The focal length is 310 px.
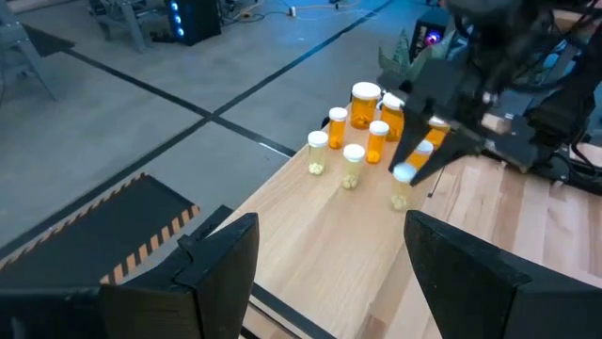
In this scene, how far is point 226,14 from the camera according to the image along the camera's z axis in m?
3.66

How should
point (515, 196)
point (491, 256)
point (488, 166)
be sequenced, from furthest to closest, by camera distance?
point (488, 166)
point (515, 196)
point (491, 256)

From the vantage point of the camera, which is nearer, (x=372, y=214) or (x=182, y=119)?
(x=372, y=214)

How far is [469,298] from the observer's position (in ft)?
0.23

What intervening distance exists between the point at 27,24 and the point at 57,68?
144.5 cm

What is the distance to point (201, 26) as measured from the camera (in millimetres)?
3195

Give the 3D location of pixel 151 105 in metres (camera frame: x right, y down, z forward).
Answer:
(-1.182, -0.518, 2.353)

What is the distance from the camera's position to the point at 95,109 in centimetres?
230.9

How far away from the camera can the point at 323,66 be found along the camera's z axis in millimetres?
2877

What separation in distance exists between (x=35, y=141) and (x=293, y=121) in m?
1.75

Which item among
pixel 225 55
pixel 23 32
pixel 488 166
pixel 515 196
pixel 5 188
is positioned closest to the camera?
pixel 515 196

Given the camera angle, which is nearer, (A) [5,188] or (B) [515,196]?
(B) [515,196]

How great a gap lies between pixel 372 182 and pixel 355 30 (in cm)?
359.2

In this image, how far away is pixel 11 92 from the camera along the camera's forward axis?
244.1cm

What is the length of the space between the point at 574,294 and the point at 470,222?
0.59 meters

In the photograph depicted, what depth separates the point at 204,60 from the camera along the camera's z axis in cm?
292.9

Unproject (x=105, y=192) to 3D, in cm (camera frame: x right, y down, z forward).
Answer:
(-111.9, 11.2, 170.5)

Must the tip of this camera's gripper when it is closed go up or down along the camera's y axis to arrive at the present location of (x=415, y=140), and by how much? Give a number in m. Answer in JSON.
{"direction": "up", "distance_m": 0.056}

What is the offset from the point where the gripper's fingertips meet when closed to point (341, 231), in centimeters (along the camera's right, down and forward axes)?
(3.6, 5.2, 25.9)

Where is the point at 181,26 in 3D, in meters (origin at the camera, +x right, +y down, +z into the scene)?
(-1.244, -1.473, 3.056)

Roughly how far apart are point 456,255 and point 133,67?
3.35m

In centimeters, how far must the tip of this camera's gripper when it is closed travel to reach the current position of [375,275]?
24.6

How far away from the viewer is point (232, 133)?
2115 millimetres

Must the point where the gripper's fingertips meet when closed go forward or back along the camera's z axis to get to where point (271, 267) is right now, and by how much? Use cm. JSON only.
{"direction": "forward", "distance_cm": 22.2}

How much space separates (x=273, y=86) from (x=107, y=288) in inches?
105.62

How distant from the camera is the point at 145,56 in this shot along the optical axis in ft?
9.81
